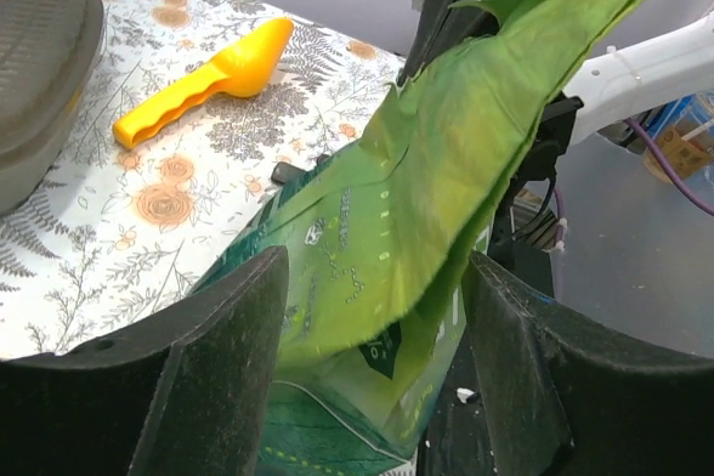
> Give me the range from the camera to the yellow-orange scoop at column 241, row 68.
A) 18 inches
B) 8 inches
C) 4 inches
A) 18 inches
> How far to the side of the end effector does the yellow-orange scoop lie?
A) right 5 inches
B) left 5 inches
B) left 5 inches
